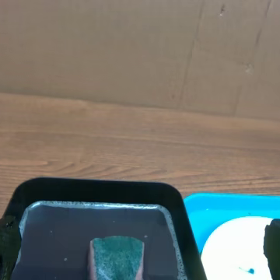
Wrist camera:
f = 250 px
Q1. Which direction along each gripper axis, and how far, to get the fingertips on the green sponge located at 117,257?
A1. 2.3 cm to the left, 12.3 cm down and 8.7 cm forward in the gripper frame.

Q2. sideways offset the black tray located at 96,190 vs gripper
A2. Best guess: 5.5 cm to the left.

Q3. Sideways distance, fingertips to the teal tray located at 243,210?
A3. 13.7 cm to the right or so.

Q4. Estimate how much forward motion is left before the fingertips come level with the black tray located at 96,190.
A4. Still 17.2 cm.

Q5. Advance the TCP 37 cm along its approach direction: would it remain short of the teal tray located at 243,210? (yes/no)
A5. no

